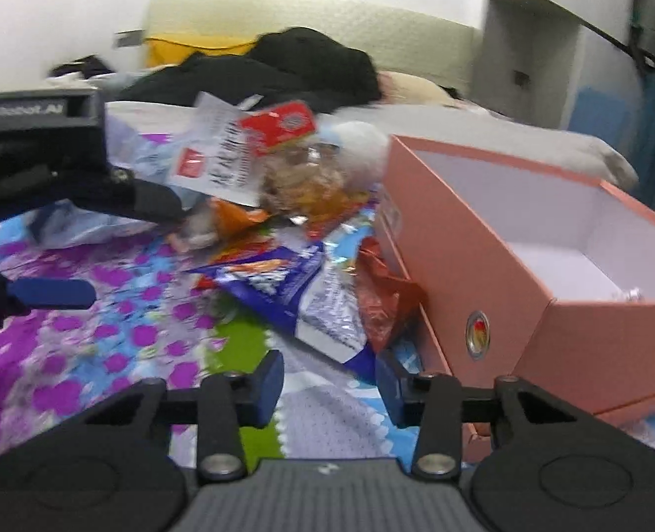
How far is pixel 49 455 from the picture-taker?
4.7cm

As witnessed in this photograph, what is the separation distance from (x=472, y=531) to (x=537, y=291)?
0.113 metres

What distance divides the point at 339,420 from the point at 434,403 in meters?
0.147

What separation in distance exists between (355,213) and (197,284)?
0.691 ft

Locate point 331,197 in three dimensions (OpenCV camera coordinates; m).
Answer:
(0.005, -0.078, 0.415)

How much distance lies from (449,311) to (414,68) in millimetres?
1928

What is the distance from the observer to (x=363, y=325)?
10.44 inches

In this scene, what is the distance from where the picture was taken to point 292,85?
0.780m

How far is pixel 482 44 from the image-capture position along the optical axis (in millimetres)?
1711

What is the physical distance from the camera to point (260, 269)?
274 mm

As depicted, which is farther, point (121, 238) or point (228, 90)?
point (228, 90)

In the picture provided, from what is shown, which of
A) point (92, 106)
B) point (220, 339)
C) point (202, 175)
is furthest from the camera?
point (202, 175)

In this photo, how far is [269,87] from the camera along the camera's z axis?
0.726 metres

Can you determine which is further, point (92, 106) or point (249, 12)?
point (249, 12)

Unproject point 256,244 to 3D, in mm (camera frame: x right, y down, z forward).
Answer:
(-71, -22, 366)

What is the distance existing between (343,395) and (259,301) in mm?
88

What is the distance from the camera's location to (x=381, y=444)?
0.649 feet

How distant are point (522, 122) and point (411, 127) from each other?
1.654 m

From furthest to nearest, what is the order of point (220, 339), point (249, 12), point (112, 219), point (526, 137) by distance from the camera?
point (249, 12) → point (526, 137) → point (112, 219) → point (220, 339)

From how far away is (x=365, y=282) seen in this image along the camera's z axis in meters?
0.295

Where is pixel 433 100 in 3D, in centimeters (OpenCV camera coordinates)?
(35.6, -56.2, 111.9)

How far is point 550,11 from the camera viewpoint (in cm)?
133.8

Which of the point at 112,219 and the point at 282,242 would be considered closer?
the point at 112,219
